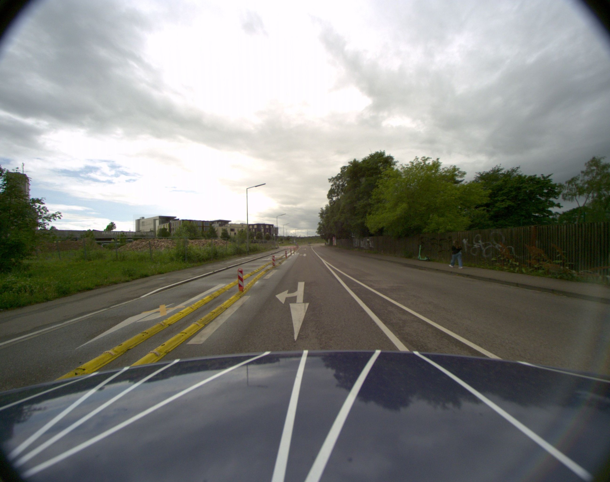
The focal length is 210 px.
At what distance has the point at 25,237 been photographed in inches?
393

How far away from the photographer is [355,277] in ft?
32.7

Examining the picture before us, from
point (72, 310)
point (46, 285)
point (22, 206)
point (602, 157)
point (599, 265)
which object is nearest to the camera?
point (72, 310)

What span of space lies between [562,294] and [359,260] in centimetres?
1307

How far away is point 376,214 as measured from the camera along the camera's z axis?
1997 cm

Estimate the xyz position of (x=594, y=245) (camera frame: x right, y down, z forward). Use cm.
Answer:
(986, 7, 732)

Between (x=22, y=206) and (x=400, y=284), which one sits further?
(x=22, y=206)

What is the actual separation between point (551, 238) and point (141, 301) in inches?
591

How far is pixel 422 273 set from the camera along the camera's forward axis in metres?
11.5

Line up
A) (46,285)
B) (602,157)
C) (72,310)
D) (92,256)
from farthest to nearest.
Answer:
1. (602,157)
2. (92,256)
3. (46,285)
4. (72,310)

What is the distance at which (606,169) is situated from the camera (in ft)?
153

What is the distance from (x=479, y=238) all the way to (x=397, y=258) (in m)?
7.07

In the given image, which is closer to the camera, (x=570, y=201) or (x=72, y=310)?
(x=72, y=310)

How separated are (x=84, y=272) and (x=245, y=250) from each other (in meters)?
15.7

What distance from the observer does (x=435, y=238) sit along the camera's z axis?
1534 centimetres

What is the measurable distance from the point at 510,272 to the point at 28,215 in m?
22.9

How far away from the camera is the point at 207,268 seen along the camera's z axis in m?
14.0

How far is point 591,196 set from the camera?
47.5m

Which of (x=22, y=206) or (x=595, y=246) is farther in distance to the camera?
(x=22, y=206)

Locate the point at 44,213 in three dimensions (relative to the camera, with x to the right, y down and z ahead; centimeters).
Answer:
(-1379, -160, 1128)

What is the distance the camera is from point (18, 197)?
34.8 feet

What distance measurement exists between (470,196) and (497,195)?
44.9 metres

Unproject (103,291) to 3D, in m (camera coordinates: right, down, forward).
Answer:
(-7.23, 1.69, 7.65)
